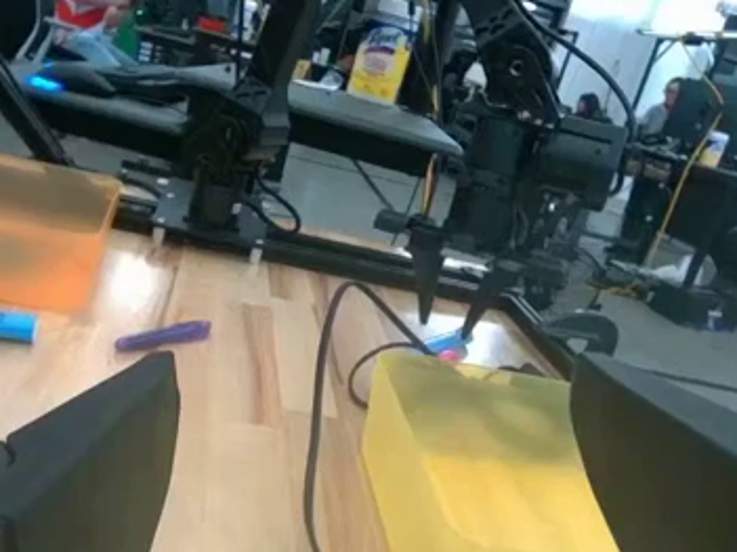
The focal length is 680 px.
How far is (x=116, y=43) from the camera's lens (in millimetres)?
4465

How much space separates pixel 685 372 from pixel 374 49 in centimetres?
287.0

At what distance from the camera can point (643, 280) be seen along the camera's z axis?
4.687m

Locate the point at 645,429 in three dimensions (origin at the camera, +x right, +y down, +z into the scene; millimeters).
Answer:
(35, 20, 90)

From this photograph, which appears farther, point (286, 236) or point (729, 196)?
point (729, 196)

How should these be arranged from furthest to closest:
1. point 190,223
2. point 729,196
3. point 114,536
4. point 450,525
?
point 729,196 → point 190,223 → point 450,525 → point 114,536

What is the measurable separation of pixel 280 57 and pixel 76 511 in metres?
0.668

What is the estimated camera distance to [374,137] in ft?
3.454

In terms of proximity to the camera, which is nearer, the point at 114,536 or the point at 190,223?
the point at 114,536

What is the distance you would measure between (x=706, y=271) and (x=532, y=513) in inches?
192.90

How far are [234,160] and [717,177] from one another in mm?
4545

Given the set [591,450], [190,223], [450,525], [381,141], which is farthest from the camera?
[381,141]

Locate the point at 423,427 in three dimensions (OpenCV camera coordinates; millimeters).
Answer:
(37, 104, 475)

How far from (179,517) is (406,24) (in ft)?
4.102

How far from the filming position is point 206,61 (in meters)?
3.681

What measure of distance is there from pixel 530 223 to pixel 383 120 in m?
0.583

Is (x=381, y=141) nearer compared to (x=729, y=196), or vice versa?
(x=381, y=141)

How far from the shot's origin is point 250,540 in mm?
349

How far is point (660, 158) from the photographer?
4.710 m

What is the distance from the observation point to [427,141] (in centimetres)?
106.2

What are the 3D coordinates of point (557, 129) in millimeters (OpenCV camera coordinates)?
(163, -128, 602)

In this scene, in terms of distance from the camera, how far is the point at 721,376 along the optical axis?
3721 millimetres

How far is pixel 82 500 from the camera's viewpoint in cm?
6.8
